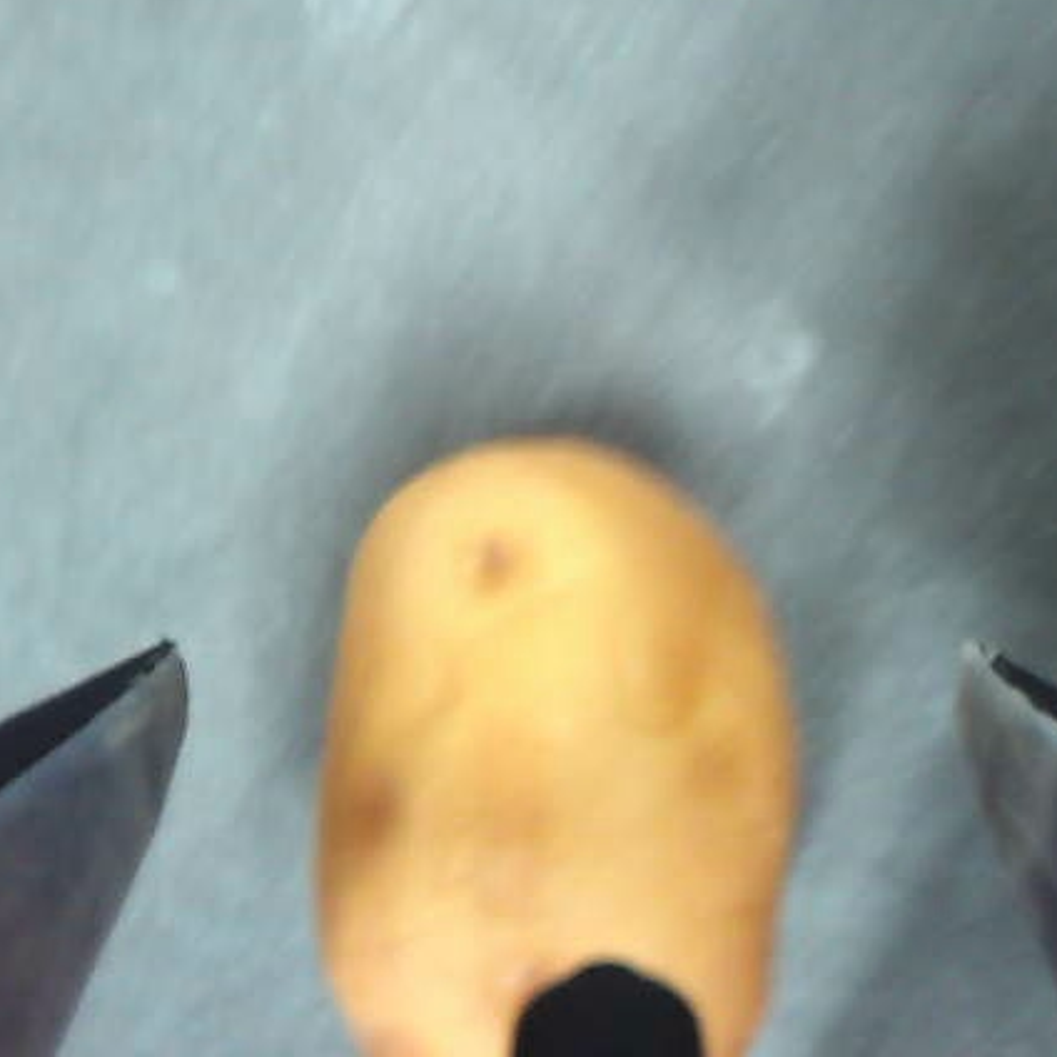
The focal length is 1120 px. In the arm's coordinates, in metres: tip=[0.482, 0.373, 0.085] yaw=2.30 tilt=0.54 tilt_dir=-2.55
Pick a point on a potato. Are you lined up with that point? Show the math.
Potato: at (559, 793)
Spot straight below the gripper: (602, 725)
Gap right in the image: about -0.004 m
Gap up in the image: about -0.007 m
Image right, in the arm's axes = (cos(yaw), sin(yaw)) = (cos(2.30), sin(2.30)) = (-0.666, 0.746)
Image up, in the arm's axes = (-sin(yaw), cos(yaw)) = (-0.746, -0.666)
Move = gap right * image right + gap up * image up = -0.004 * (-0.666, 0.746) + (-0.007) * (-0.746, -0.666) = (0.008, 0.002) m
Goal = tip + move = (0.482, 0.373) + (0.008, 0.002) = (0.490, 0.375) m
Distance to move = sqrt(0.008^2 + 0.002^2) = 0.008 m
Lined up (within 0.02 m)? 0.008 < 0.02, so yes
